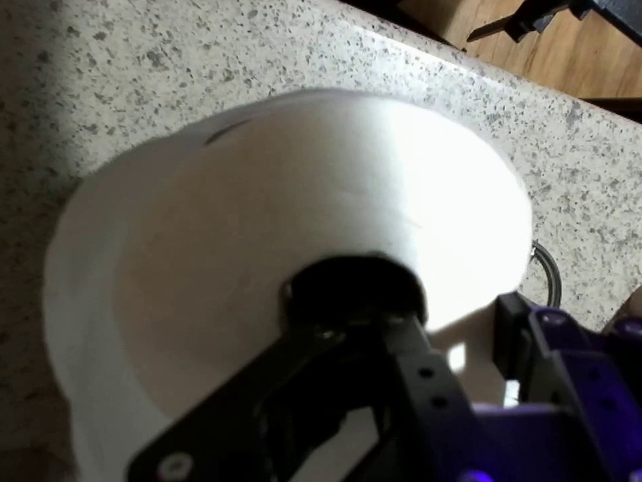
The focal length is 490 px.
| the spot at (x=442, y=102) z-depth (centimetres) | 41 |
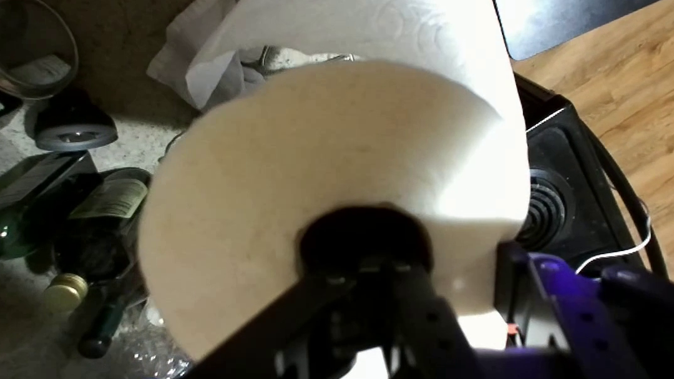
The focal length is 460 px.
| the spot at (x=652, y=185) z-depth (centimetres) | 181 |
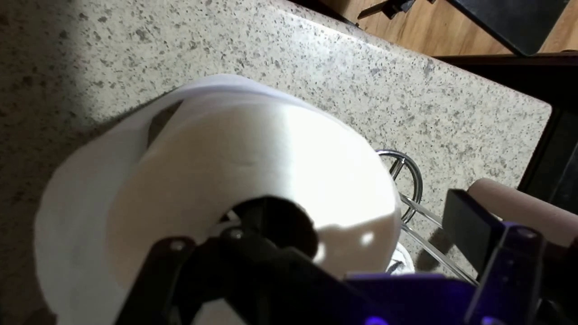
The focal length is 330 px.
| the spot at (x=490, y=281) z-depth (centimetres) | 9 |
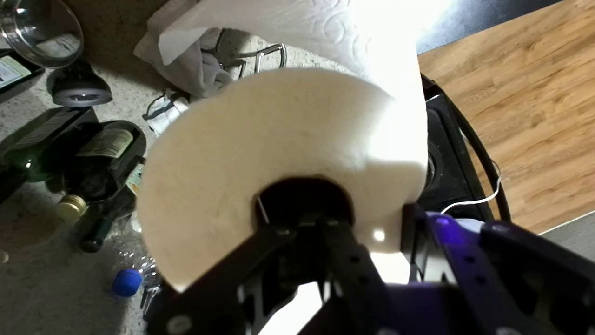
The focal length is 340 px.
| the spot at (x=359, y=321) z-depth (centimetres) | 7 |
